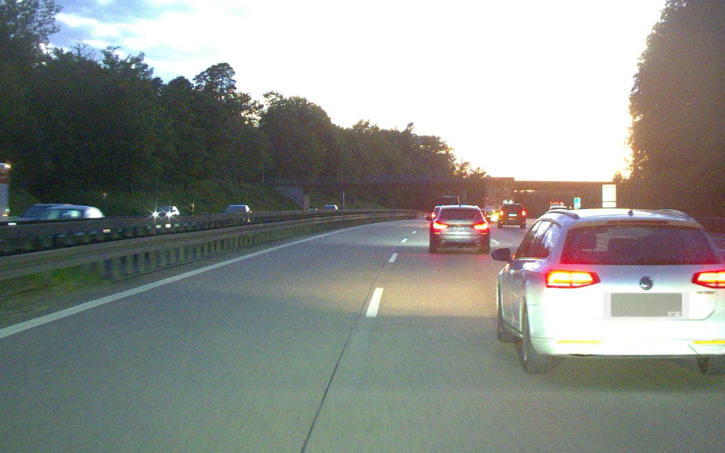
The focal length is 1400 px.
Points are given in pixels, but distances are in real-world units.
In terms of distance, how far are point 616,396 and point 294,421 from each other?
2.63 m

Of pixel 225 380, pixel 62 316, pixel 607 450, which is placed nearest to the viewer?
pixel 607 450

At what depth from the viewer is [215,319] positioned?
17509mm

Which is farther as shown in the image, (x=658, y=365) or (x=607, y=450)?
(x=658, y=365)

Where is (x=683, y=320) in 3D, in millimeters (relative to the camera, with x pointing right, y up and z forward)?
(2274, -660, 9877)

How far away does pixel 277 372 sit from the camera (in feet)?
40.1

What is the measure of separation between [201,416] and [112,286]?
580 inches

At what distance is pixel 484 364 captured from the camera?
12.9 metres

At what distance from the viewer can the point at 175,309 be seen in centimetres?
1897

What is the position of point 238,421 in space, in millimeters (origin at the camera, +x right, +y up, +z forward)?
(-844, -1321, 9526)

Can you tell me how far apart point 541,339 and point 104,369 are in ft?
12.8

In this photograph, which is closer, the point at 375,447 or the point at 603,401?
the point at 375,447

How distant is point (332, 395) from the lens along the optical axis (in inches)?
425

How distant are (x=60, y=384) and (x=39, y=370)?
110 cm

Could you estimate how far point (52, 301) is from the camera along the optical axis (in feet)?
67.4

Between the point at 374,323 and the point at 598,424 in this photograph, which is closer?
the point at 598,424

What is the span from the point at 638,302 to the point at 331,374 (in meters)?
3.24

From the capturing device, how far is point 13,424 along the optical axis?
943cm

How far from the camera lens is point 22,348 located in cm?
1425

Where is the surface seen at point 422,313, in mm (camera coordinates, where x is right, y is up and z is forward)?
(814, -1161, 18725)

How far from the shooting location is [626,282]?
996 centimetres

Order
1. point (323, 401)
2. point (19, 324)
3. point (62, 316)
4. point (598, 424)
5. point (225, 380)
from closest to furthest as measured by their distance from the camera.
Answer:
point (598, 424)
point (323, 401)
point (225, 380)
point (19, 324)
point (62, 316)

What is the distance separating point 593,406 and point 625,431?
0.70m
